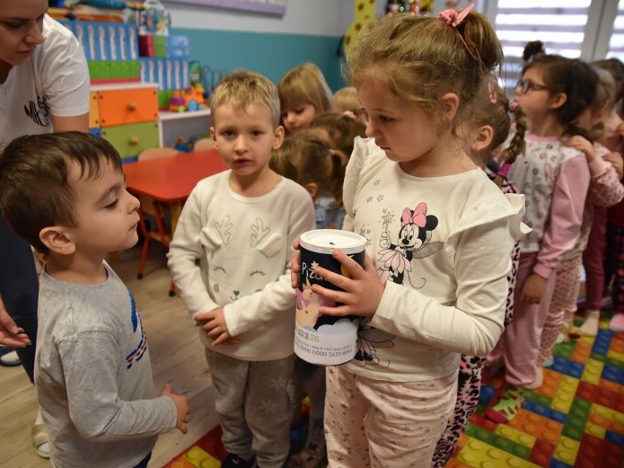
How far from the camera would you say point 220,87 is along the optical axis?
131 cm

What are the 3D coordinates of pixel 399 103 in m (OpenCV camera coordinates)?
(0.16, -0.23, 0.87)

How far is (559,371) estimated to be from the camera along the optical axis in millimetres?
2250

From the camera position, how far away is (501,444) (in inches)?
70.6

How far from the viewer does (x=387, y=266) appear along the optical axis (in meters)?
0.97

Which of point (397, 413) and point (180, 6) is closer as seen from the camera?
point (397, 413)

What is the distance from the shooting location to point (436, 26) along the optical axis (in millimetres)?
870

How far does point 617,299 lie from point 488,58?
8.09 ft

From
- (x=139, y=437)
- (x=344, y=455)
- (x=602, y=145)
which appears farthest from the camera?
(x=602, y=145)

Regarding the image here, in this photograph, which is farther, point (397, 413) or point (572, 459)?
point (572, 459)

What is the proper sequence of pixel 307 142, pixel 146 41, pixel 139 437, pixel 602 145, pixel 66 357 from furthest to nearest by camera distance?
pixel 146 41, pixel 602 145, pixel 307 142, pixel 139 437, pixel 66 357

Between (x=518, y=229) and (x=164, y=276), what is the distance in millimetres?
2510

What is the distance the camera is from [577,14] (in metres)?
4.20

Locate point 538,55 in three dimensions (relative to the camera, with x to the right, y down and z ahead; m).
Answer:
(0.98, -0.78, 2.10)

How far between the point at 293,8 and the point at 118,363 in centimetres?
480

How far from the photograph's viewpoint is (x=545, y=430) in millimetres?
1872

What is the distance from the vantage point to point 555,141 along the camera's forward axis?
1.78 m

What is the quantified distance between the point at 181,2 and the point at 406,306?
3722 millimetres

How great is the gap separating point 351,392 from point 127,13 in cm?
319

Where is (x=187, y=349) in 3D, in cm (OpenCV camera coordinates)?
(-60, 56, 230)

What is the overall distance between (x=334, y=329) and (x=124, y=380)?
461 millimetres

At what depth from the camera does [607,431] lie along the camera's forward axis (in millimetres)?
1892
